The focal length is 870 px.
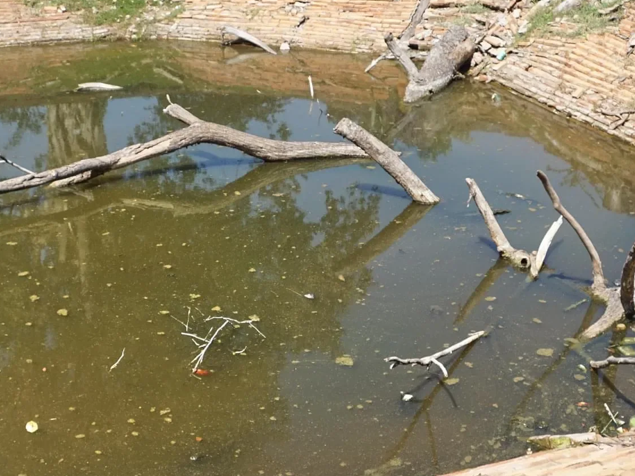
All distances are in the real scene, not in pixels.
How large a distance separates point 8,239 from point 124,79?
8.33m

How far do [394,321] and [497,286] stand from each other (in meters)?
1.55

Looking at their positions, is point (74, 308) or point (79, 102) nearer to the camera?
point (74, 308)

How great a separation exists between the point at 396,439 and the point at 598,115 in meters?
10.2

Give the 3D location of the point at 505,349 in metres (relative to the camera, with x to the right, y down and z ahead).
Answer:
(1.97, 1.18, 9.21)

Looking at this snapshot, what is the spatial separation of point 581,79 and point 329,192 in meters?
6.78

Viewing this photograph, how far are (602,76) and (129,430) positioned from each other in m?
12.6

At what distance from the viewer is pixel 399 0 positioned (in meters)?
22.1

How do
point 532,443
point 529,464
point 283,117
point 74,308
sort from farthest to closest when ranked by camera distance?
point 283,117
point 74,308
point 532,443
point 529,464

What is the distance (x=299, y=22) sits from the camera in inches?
872

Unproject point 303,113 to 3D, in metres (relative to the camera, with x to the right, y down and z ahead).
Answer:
(-0.28, -2.38, 17.05)

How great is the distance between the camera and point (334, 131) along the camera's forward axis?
14.4 metres

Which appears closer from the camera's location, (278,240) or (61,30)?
(278,240)

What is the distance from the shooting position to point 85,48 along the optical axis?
21431 millimetres

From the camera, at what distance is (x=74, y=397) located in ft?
27.0

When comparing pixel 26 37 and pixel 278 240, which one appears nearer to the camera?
pixel 278 240

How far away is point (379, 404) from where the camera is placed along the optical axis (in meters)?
8.27

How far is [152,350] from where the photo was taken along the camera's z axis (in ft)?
29.6

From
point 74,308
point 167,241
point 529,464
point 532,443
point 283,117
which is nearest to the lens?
point 529,464

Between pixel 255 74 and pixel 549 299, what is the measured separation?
36.5 feet

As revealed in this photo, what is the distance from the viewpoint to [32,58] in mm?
20522

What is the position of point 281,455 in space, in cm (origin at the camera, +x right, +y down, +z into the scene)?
(-31, 191, 758)

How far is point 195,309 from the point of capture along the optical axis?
32.2 feet
